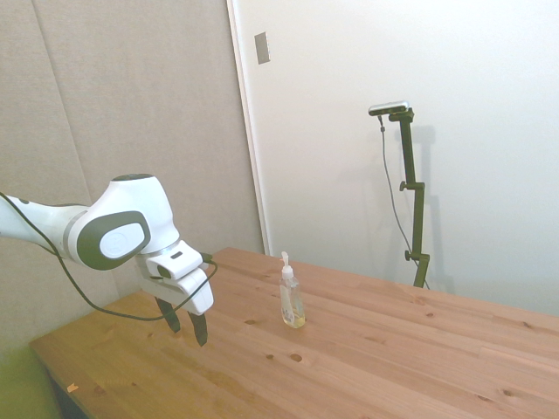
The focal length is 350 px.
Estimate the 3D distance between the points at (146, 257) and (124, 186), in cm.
13.1
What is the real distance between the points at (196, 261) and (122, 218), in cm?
14.4
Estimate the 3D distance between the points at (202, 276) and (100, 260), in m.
0.166
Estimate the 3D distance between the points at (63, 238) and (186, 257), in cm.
19.0
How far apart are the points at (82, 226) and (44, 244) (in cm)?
11.2
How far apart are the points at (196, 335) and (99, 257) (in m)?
0.254
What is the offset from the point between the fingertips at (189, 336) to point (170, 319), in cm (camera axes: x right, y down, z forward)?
-4.2, -3.2, 0.8
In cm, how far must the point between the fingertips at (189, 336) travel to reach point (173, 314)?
5.7
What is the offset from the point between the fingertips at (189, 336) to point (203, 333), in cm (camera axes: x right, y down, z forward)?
3.7, -2.1, -3.8
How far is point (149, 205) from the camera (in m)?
0.579
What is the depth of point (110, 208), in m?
0.537
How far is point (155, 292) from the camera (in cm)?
68.9
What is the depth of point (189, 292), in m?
0.590
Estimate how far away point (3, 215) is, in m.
0.507
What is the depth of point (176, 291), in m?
0.629
